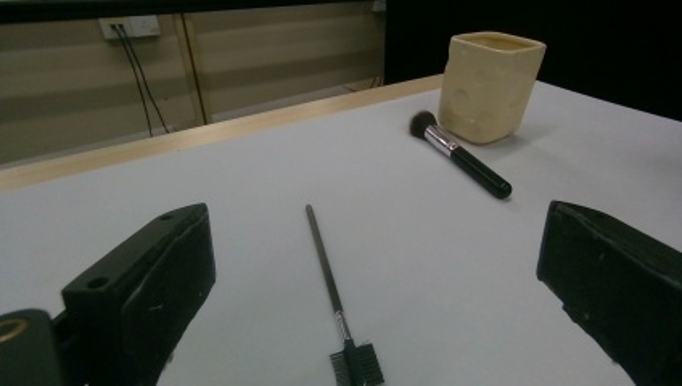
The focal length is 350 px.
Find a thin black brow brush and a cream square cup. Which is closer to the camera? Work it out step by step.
Thin black brow brush: pixel (335, 304), depth ≈ 22.7 cm
Cream square cup: pixel (489, 74), depth ≈ 36.3 cm
Comparison: 22.7 < 36.3
Closer to the camera: thin black brow brush
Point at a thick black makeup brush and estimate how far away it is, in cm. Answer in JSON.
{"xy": [460, 151], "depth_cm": 36.9}
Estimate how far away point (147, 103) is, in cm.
132.9
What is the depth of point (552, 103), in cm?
53.1
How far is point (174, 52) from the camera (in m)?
1.30
